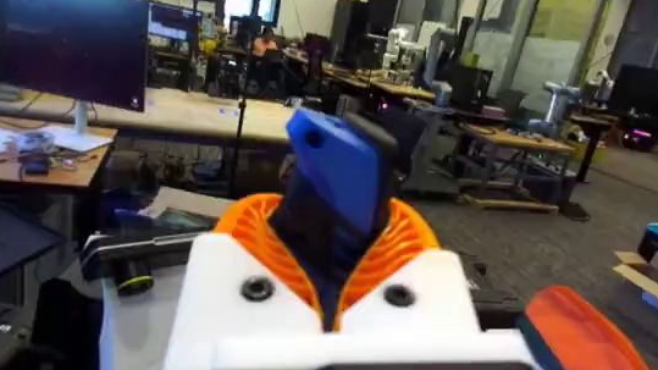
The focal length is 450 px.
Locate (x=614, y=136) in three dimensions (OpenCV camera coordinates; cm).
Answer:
(338.4, -58.3, 533.1)

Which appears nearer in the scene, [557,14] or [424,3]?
[557,14]

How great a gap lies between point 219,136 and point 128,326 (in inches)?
72.28

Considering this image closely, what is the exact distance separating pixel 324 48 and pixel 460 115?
69.84 inches

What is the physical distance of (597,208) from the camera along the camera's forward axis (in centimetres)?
430.0

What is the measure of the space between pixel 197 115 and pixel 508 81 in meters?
3.801

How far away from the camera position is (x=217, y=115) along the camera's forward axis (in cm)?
225.6

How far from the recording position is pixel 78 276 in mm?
277

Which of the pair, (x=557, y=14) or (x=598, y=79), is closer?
(x=557, y=14)

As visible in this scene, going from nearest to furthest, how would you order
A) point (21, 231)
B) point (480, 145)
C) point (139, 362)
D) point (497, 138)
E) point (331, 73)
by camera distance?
point (139, 362) → point (21, 231) → point (497, 138) → point (480, 145) → point (331, 73)

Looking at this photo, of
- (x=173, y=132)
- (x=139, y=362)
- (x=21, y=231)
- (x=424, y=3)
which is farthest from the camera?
(x=424, y=3)

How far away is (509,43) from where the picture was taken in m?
4.773

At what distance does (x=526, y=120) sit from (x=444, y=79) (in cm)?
94.9

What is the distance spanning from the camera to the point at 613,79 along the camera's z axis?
5.233 m

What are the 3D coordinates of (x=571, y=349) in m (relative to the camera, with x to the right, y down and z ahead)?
(0.339, 0.230, 0.640)

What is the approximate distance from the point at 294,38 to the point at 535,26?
2625 millimetres

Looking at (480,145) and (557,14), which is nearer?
(480,145)

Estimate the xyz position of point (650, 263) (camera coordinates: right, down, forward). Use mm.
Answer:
(2052, 498, 2914)

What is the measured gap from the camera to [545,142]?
3.688 m

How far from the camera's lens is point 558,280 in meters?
2.703

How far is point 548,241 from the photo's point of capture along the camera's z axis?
328.3 centimetres

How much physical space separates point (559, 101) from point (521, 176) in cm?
70.7

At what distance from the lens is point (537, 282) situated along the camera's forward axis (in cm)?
262.4
